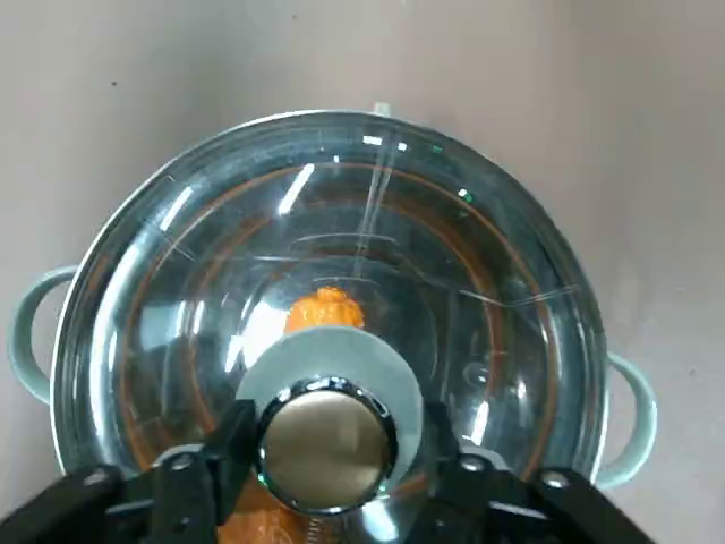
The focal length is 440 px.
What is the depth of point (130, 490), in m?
0.102
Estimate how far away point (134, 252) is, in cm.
18.9
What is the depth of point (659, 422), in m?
0.341
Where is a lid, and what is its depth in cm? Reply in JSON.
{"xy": [370, 206], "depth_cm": 21.7}
